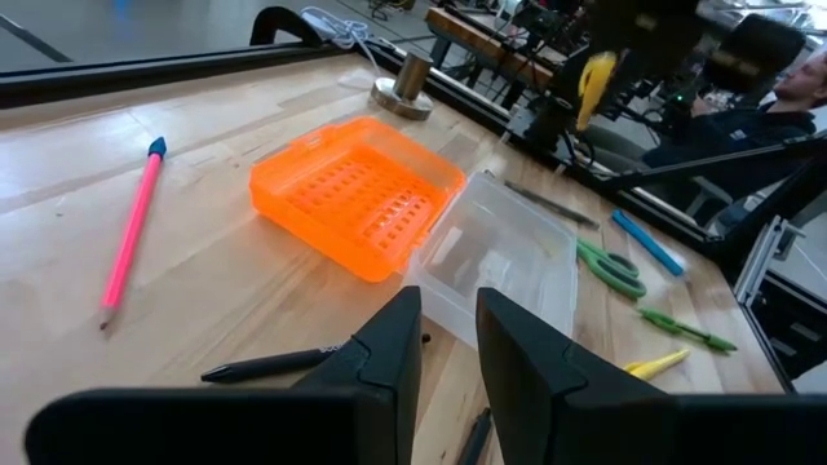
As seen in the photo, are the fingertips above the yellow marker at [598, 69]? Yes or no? No.
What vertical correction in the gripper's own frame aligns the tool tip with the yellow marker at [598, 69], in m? Shift 0.066 meters up.
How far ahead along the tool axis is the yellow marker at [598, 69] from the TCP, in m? Roughly 0.228 meters ahead of the tips.
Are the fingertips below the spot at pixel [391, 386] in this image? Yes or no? No.
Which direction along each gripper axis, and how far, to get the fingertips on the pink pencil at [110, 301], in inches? Go 6.8 inches to the left, 2.0 inches down and 3.8 inches forward.
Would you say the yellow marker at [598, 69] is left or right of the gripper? I'd say right.
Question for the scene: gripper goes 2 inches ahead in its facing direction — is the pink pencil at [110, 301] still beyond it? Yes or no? Yes
